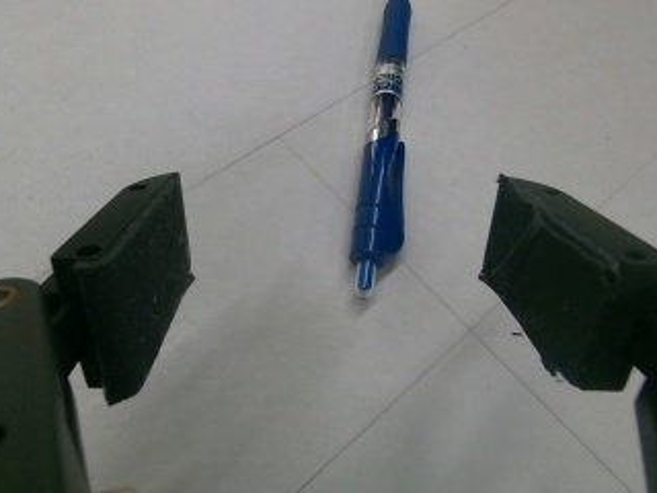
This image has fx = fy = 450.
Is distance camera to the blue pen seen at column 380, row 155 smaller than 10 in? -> yes
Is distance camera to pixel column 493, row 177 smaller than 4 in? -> no
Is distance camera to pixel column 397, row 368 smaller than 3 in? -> no
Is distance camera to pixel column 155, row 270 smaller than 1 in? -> no
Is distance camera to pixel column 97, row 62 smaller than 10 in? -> yes
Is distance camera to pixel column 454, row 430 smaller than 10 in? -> yes
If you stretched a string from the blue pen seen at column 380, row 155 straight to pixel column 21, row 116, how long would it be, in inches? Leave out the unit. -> 5.2
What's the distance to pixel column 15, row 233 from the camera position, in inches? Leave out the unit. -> 5.4
